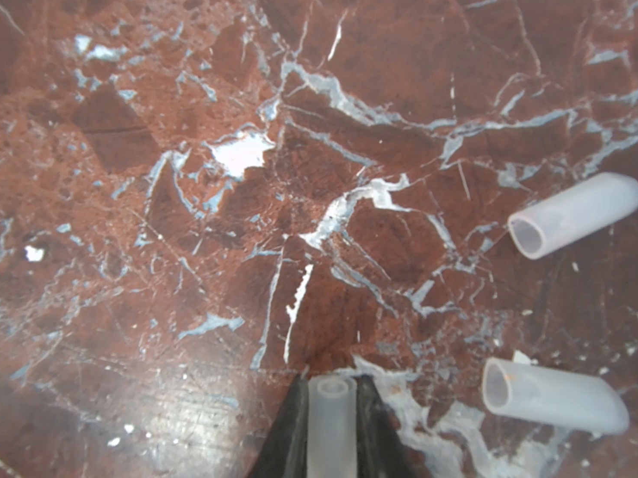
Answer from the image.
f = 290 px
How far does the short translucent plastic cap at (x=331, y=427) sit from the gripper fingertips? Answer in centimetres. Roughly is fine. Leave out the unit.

1

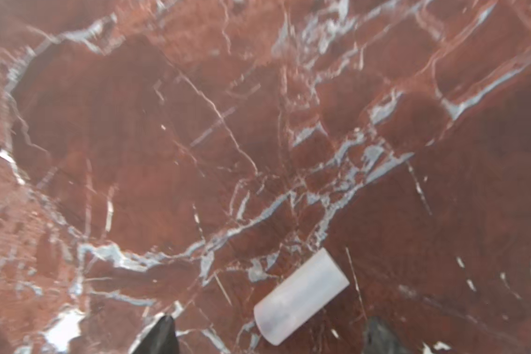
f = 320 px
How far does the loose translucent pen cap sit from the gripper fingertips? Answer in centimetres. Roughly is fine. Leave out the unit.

3

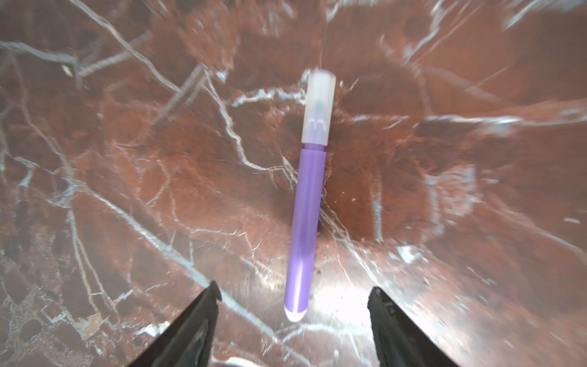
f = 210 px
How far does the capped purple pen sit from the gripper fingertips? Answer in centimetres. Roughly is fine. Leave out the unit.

4

